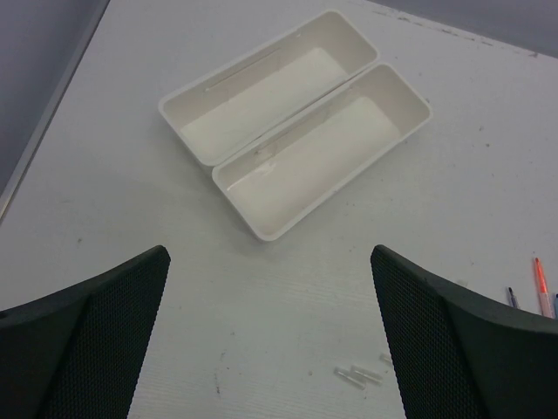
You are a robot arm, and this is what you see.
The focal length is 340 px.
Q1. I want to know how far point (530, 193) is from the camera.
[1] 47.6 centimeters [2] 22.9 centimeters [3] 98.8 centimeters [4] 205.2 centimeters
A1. 1

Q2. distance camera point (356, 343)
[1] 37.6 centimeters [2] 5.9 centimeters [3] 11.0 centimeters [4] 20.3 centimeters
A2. 1

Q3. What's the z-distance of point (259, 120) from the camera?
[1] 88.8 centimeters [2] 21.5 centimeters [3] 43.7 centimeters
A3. 3

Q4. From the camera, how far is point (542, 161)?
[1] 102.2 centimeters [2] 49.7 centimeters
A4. 2

